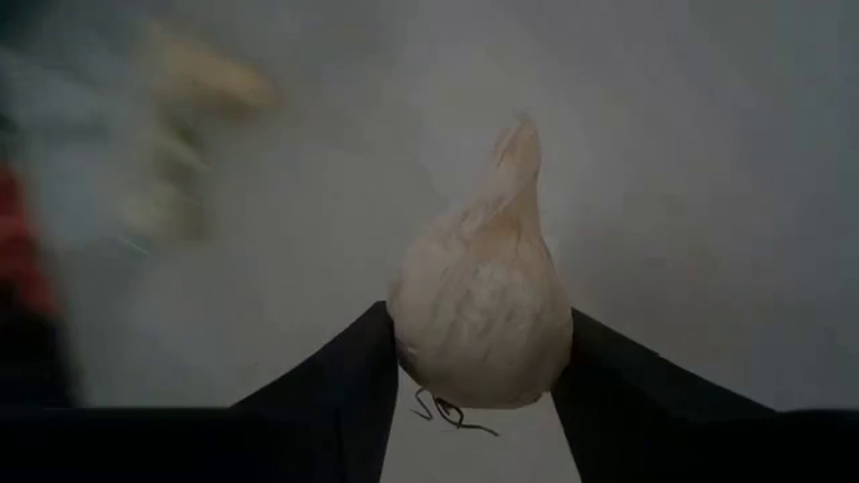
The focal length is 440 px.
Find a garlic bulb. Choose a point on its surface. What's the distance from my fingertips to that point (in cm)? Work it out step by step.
Where the fingertips would meet: at (475, 318), depth ≈ 10.9 cm
Garlic bulb: at (478, 306), depth ≈ 8.5 cm
Ahead = object depth - fingertip depth = 8.5 - 10.9 = -2.4 cm
Right of the fingertips ≈ -0.2 cm
Down from the fingertips ≈ -0.6 cm
Straight-line distance = sqrt(ahead^2 + right^2 + down^2) = sqrt((-2.4)^2 + (-0.2)^2 + (-0.6)^2) = 2.5 cm
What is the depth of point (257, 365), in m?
0.222
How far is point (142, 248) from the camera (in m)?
0.271
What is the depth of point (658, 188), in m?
0.146
